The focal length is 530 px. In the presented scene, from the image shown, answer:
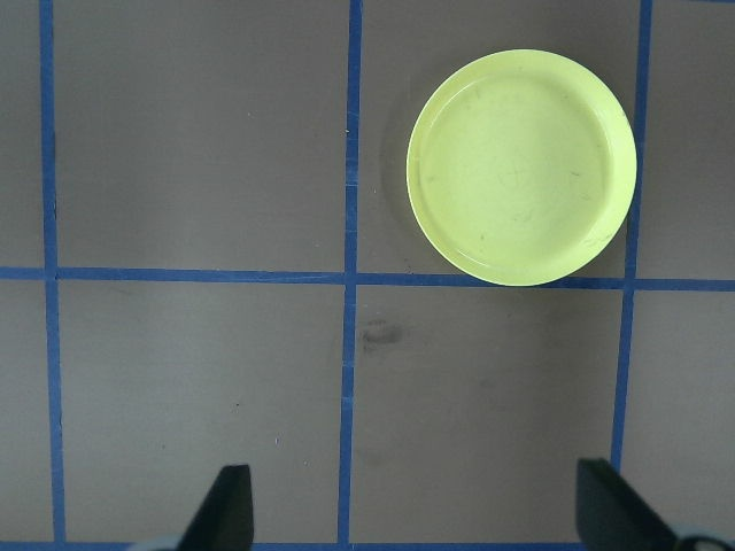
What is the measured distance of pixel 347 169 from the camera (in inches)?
17.02

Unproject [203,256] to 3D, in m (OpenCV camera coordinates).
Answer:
(-0.138, -0.015, 0.435)

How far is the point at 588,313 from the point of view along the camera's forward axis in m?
0.45

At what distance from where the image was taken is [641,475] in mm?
471

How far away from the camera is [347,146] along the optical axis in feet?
1.41

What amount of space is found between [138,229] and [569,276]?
1.177 feet

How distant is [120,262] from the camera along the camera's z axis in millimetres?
433

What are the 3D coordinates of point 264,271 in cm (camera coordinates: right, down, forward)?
(-8.9, -0.3, 43.9)

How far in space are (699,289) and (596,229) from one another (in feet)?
0.36

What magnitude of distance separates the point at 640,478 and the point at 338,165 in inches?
15.00

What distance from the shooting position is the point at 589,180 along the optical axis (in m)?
0.44

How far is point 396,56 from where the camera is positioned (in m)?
0.42

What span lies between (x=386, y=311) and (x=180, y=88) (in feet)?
0.80

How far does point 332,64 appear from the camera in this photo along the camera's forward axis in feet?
1.39

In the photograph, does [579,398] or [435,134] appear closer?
[435,134]

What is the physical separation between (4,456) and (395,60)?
0.46 metres

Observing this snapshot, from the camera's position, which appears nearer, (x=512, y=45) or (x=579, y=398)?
(x=512, y=45)

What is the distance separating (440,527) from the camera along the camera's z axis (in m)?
0.47

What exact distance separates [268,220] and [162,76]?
0.14m

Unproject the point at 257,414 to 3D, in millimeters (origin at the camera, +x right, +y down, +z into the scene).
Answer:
(-97, 119, 451)

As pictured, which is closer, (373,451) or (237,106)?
(237,106)
